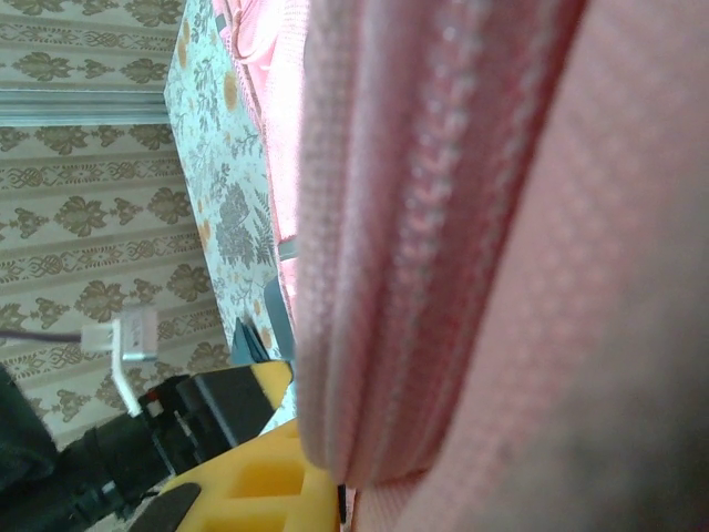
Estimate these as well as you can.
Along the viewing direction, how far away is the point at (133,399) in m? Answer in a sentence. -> From where the picture was taken, the point at (133,399) is about 0.296 m away.
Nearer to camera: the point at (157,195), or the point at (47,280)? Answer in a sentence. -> Checking the point at (157,195) against the point at (47,280), the one with less depth is the point at (47,280).
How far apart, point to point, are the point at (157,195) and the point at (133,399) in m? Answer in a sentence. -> As the crow flies, the point at (157,195) to the point at (133,399) is 0.546 m.
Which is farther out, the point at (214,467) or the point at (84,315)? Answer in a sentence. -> Of the point at (214,467) and the point at (84,315), the camera is farther from the point at (84,315).
